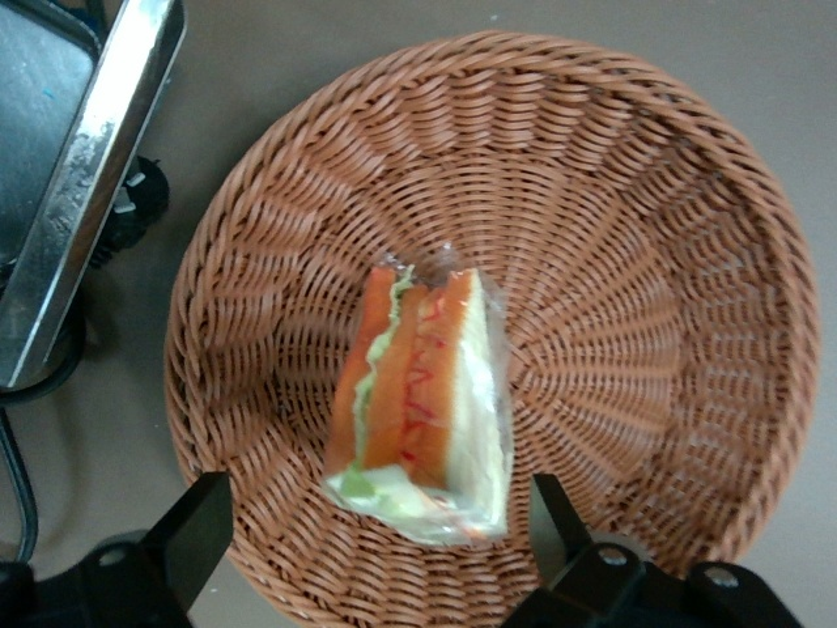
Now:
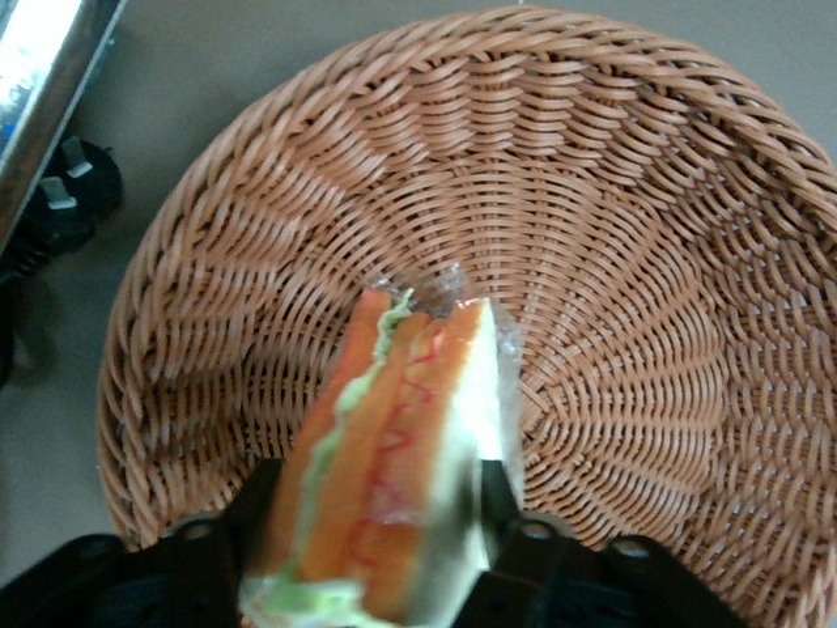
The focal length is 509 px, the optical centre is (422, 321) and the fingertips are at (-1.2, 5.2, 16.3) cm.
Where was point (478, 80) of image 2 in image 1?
[457, 92]
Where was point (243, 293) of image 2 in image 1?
[272, 275]
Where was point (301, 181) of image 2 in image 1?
[316, 181]
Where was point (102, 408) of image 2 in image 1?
[168, 369]
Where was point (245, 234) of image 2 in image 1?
[273, 226]
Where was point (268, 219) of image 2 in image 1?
[291, 213]
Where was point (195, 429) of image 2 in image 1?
[239, 388]
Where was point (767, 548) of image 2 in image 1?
[717, 472]
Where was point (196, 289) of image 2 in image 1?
[237, 272]
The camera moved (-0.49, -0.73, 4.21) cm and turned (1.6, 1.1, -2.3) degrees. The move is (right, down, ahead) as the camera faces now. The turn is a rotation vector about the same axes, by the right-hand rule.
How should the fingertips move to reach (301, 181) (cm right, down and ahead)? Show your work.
Same point in image 1: (316, 181)
Lens distortion: small
Corrected for the turn = (316, 181) rotated by (-1.6, -1.1, 2.3) degrees = (312, 191)
Disparity in x = 312 - 301 = 11 px
Pixels from centre = 312 - 422 = -110 px
Depth = (focal length · move right - pixels from centre · move ahead) / disparity = (509 · (-0.49) - (-110) · 4.21) / 11 = (-249.41 - (-463.1)) / 11 = 213.69 / 11 = 19.4 cm
Right of the camera = (x - centre x) · depth / focal length = (301 - 422) · 19.4 / 509 = -4.6 cm
Down from the camera = (y - centre y) · depth / focal length = (181 - 321) · 19.4 / 509 = -5.3 cm
From the fingertips = (right, down, depth) - fingertips = (-4.6, -5.3, 19.4) - (-1.2, 5.2, 16.3) = (-3.4, -10.5, 3.1) cm
If I closed now, would that point be between the fingertips? no
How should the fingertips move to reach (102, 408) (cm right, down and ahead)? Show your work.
Same point in image 1: (168, 369)
Lens distortion: small
Corrected for the turn = (168, 369) rotated by (-1.6, -1.1, 2.3) degrees = (153, 373)
Disparity in x = 153 - 102 = 51 px
Pixels from centre = 153 - 422 = -269 px
Depth = (focal length · move right - pixels from centre · move ahead) / disparity = (509 · (-0.49) - (-269) · 4.21) / 51 = (-249.41 - (-1132.49)) / 51 = 883.08 / 51 = 17.3 cm
Right of the camera = (x - centre x) · depth / focal length = (102 - 422) · 17.3 / 509 = -10.9 cm
Down from the camera = (y - centre y) · depth / focal length = (408 - 321) · 17.3 / 509 = 3.0 cm
From the fingertips = (right, down, depth) - fingertips = (-10.9, 3.0, 17.3) - (-1.2, 5.2, 16.3) = (-9.7, -2.2, 1.0) cm
If I closed now, would that point be between the fingertips? no
